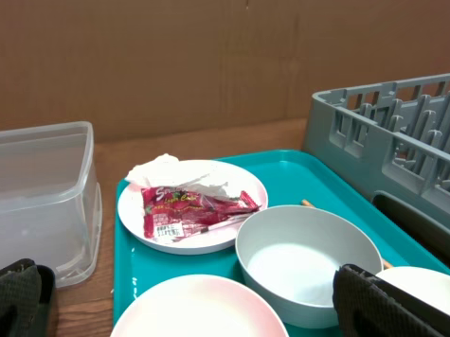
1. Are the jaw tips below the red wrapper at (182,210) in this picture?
Yes.
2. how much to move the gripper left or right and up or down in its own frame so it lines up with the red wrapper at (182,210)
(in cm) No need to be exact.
1 centimetre to the left, then 12 centimetres down.
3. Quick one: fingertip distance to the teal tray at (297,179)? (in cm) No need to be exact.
39 centimetres.
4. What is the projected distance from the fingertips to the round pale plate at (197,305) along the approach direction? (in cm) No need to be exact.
10 centimetres.
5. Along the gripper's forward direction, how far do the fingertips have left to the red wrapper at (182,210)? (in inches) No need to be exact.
9 inches.
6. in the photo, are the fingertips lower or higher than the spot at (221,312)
In the photo, the fingertips appear higher than the spot at (221,312).
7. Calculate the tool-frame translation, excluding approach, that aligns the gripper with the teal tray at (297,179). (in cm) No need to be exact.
The gripper should go 16 centimetres right and 14 centimetres down.
